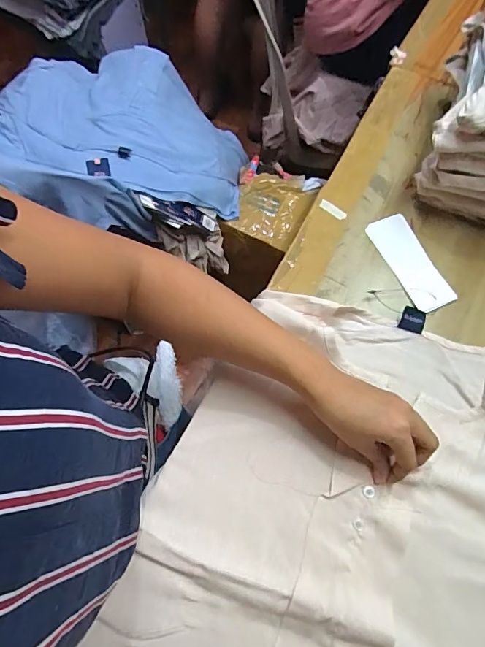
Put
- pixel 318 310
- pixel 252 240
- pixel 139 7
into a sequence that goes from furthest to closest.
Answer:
pixel 139 7 > pixel 252 240 > pixel 318 310

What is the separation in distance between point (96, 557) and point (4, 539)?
0.115 m

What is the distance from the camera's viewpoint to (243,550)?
0.343m

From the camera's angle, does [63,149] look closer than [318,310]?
No

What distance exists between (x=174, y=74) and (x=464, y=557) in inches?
44.20

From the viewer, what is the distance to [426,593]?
0.332 metres

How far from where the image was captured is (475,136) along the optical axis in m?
0.387

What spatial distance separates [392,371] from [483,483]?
0.124 m

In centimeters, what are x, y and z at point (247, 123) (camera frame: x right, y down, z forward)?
(2.0, -86.4, 175.0)

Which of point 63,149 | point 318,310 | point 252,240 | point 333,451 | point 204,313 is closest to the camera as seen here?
point 204,313

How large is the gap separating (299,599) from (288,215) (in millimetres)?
857

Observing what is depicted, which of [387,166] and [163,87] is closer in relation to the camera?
[387,166]

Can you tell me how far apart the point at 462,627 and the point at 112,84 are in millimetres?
1108

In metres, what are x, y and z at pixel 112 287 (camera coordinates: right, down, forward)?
(-0.094, -0.026, 0.295)

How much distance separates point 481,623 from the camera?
32.6cm

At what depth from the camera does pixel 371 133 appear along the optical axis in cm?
53.4

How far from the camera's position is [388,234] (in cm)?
46.9

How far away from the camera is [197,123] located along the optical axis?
1.080 m

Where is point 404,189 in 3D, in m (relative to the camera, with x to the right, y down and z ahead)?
(0.195, -0.162, 0.491)

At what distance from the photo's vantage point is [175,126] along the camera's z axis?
0.945 m

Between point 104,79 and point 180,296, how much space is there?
2.894ft

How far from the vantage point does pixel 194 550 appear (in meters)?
0.340

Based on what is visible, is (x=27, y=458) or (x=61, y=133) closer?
(x=27, y=458)
